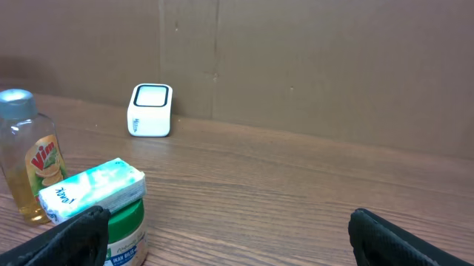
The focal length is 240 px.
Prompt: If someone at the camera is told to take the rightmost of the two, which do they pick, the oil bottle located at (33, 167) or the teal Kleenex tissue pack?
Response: the teal Kleenex tissue pack

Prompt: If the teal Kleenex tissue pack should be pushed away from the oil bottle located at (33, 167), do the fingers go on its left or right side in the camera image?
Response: left

